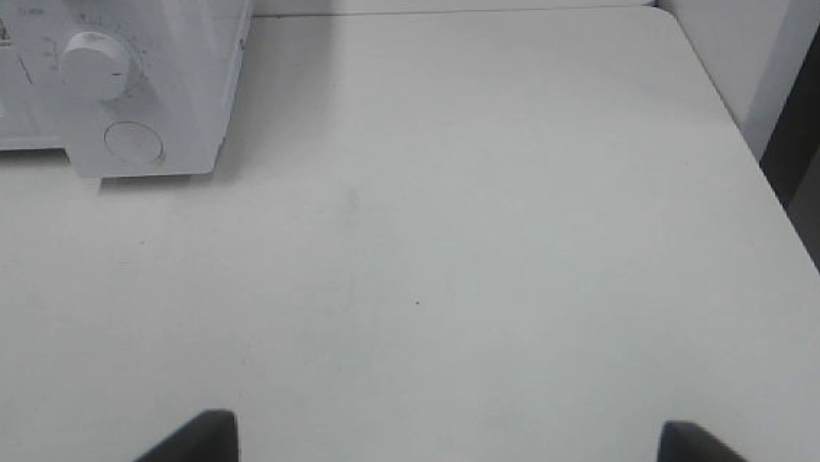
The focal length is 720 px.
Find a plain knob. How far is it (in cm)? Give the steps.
Position in the image: (96, 64)
Edges: (96, 32), (96, 99)
Apparent size = 99 − 32 = 67 px
True size ≈ 3.8 cm
Depth = focal length × true size ÷ apparent size = 720 × 3.8 ÷ 67 = 40.8 cm
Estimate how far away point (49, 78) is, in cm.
43.6
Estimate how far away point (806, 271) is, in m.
0.470
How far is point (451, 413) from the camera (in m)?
0.395
